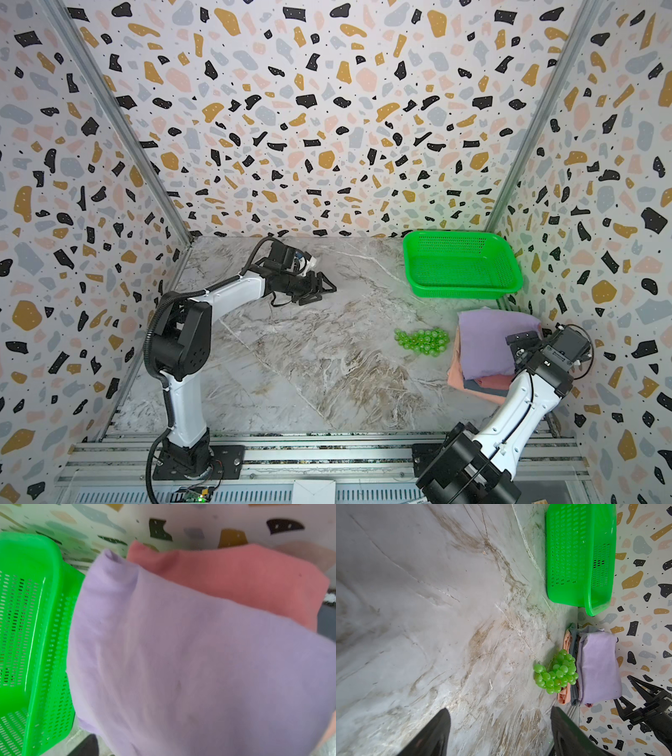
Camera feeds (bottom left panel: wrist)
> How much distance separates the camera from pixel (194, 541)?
19.7 cm, roughly.
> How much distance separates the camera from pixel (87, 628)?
16.2 cm, roughly.
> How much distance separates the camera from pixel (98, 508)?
19.7 cm, roughly.
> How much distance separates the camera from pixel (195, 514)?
15.4 cm, roughly.
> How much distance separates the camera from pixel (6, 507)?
26.9 cm, roughly.
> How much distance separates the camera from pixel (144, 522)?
19.5 cm, roughly.
